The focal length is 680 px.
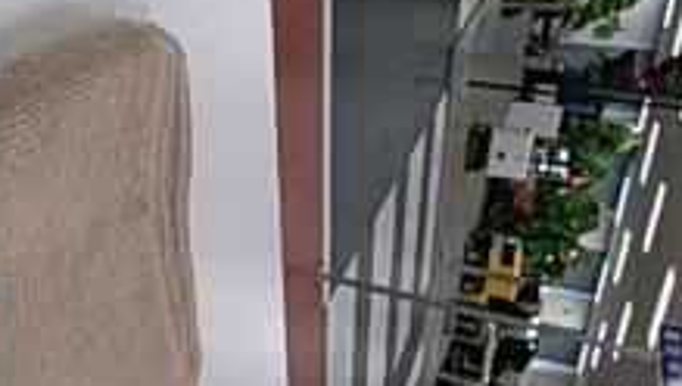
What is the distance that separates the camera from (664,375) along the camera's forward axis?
2.979 m

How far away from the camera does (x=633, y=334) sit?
35.010ft

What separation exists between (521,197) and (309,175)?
8016 millimetres

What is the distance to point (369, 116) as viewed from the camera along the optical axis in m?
4.040

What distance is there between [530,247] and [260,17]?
10261 millimetres

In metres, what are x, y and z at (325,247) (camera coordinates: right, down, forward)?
(-0.096, 0.288, 3.640)

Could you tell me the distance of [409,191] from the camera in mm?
5505

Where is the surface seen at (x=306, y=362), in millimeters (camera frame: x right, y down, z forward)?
(-197, 915, 3688)

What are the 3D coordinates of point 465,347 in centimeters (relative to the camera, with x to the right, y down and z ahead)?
(154.5, 197.4, 909.0)

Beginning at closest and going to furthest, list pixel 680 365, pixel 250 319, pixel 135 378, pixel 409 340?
pixel 135 378 < pixel 250 319 < pixel 680 365 < pixel 409 340

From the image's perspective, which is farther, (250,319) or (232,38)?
(250,319)

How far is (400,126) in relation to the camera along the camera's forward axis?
15.904ft

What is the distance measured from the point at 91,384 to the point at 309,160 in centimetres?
289.1

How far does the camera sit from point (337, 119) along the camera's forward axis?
11.442 feet

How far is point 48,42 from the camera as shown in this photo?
0.808ft

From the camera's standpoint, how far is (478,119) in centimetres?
826.6

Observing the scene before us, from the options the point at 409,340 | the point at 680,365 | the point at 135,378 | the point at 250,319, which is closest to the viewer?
the point at 135,378

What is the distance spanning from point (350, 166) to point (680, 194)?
6905 millimetres

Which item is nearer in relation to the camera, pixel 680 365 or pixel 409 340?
pixel 680 365

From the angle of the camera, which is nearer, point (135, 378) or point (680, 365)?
point (135, 378)

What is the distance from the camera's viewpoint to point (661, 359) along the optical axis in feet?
10.039

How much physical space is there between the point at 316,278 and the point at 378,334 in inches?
74.72

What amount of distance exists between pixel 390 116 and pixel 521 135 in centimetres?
363.2
